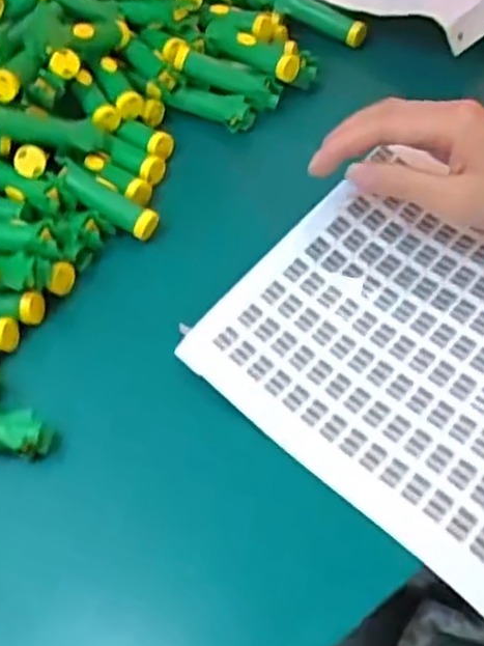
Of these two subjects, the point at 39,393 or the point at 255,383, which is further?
the point at 39,393

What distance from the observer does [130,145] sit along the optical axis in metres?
0.520

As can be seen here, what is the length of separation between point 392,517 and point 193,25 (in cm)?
38.6

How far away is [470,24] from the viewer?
1.629ft

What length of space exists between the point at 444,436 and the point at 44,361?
0.782 feet

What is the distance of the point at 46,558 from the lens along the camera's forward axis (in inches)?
16.21

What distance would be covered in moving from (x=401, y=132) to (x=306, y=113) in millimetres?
153

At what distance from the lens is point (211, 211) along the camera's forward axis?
20.02 inches

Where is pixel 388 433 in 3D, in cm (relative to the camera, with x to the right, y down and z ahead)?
(7.5, 5.6, 39.2)

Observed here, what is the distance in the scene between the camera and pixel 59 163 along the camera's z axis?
19.36 inches

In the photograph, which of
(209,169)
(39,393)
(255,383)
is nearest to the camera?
(255,383)

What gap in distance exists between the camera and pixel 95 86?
1.745ft

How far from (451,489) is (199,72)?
1.099 ft

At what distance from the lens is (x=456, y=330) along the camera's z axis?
1.366 ft

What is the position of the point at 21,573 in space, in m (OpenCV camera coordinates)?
(-0.113, 0.127, 0.406)

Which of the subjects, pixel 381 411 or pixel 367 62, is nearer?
pixel 381 411

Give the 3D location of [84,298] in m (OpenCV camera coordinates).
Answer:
(-0.100, -0.016, 0.481)

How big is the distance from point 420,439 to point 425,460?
0.012 meters

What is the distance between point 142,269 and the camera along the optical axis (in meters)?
0.490

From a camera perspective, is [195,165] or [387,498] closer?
[387,498]

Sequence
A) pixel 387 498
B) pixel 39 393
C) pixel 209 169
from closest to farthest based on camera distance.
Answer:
pixel 387 498, pixel 39 393, pixel 209 169

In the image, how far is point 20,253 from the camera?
17.72 inches

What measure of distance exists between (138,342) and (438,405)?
0.191 metres
